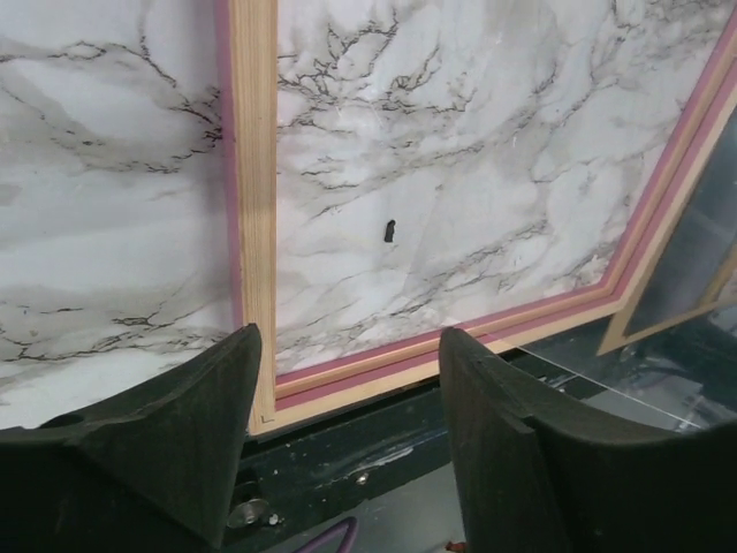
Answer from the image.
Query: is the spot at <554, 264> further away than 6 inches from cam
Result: yep
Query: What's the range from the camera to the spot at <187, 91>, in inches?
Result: 6.2
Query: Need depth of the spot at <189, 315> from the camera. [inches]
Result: 8.3
